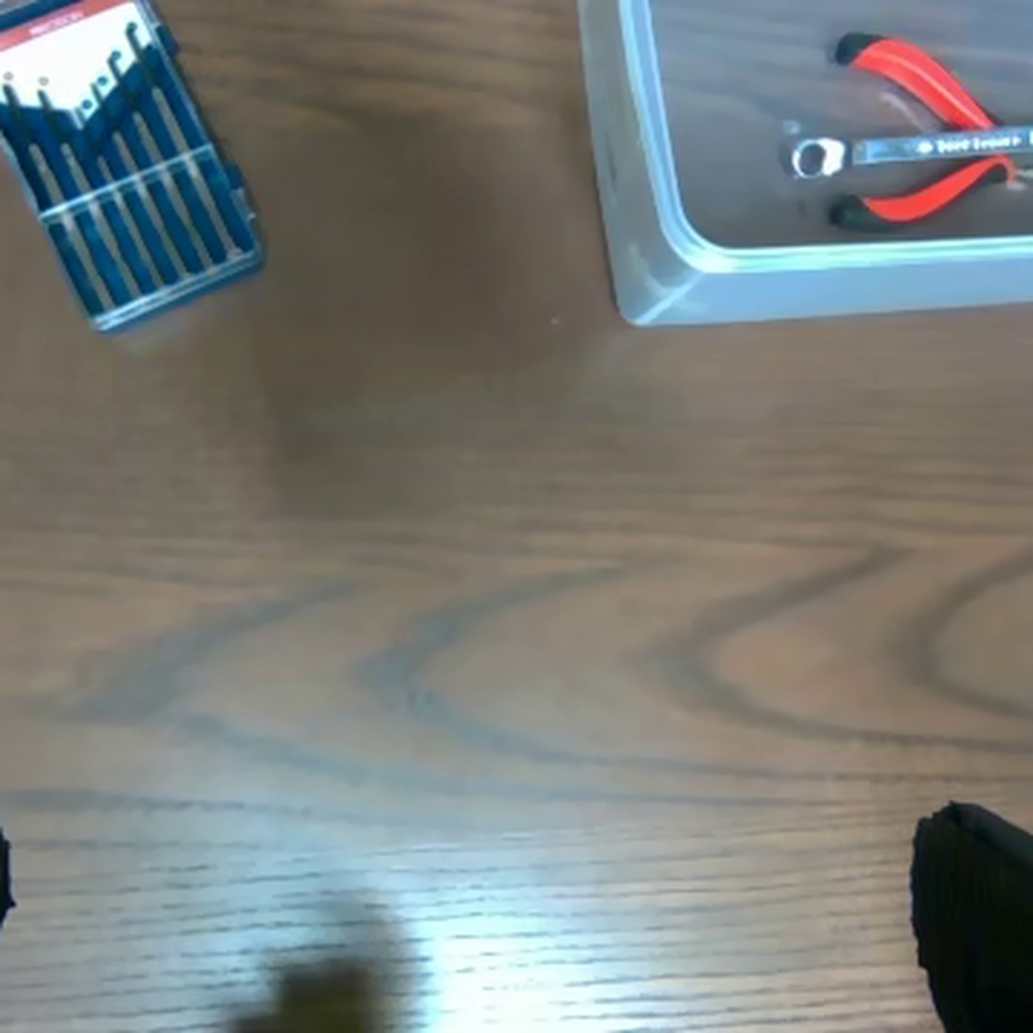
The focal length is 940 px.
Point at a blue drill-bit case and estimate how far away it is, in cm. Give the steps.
Position in the image: (133, 187)
Opposite edges: (23, 181), (191, 100)
Apparent size = sqrt((191 - 23)^2 + (181 - 100)^2) = 187 px
Physical size ≈ 7.0 cm
Depth = focal length * physical size / apparent size = 940 * 7.0 / 187 = 35.2 cm
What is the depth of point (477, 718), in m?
0.348
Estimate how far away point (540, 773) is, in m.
0.348
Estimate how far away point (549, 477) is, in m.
0.361
